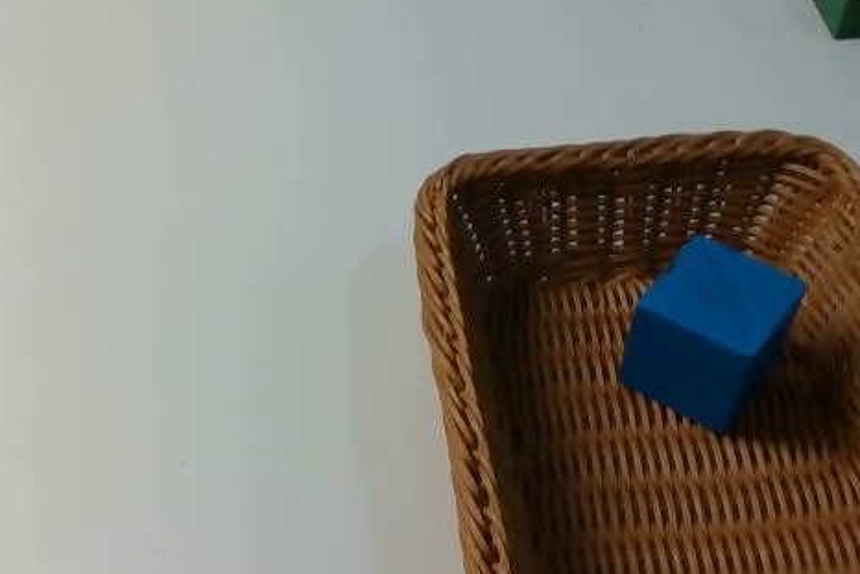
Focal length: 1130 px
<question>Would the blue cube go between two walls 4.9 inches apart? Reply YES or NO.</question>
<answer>YES</answer>
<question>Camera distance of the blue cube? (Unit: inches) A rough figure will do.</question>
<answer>18 inches</answer>
